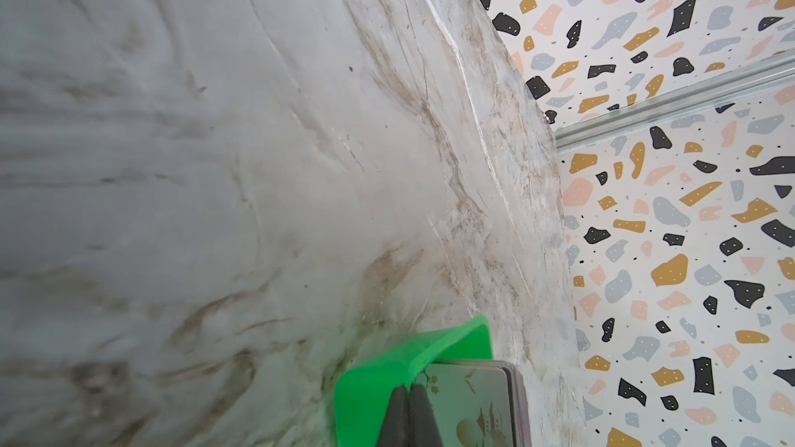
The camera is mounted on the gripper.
How far is it, along the gripper's heading, from the fingertips to the bright green tray @ (357, 415) in millimetres?
11 millimetres
Tell me the sideways offset of the bright green tray @ (357, 415) relative to the end effector. (in millimetres)
19 millimetres left
Should the arm shift up or down, in the image from its camera, to be aimed at the bright green tray @ (357, 415)?
A. up B. down
B. down
